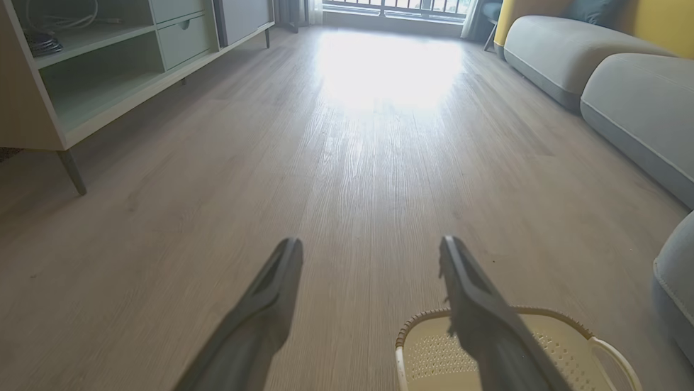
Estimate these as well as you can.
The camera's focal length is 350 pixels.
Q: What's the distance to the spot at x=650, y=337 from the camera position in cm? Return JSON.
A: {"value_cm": 61.9}
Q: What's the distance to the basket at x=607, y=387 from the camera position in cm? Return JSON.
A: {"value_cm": 41.9}
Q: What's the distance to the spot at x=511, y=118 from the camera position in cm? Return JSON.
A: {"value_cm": 157.7}
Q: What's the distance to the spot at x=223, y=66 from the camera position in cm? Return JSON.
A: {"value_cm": 202.4}
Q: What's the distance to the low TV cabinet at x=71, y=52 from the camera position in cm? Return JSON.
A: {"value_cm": 90.7}
